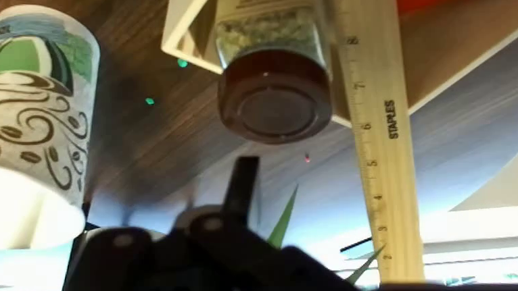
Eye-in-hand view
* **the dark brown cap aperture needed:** 0.041m
